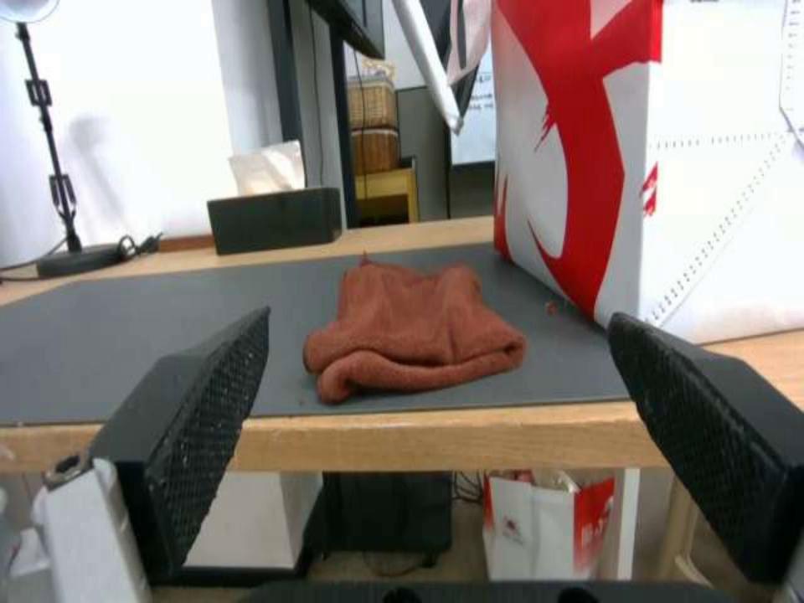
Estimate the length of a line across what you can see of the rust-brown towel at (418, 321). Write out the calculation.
Real size ≈ 12.3 cm
Edges: (307, 336), (494, 311)
Size in the image = √((494 - 307)² + (336 - 311)²) = 189 px
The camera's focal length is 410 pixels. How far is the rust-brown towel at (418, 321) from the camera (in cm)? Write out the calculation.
Distance from the camera = focal length · real size / size in the image = 410 · 12.3 / 189 = 26.7 cm
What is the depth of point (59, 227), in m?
1.012
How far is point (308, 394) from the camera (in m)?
0.250
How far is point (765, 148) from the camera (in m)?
0.233
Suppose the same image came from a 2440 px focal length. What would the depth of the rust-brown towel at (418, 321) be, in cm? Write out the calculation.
Distance from the camera = focal length · real size / size in the image = 2440 · 12.3 / 189 = 158.8 cm
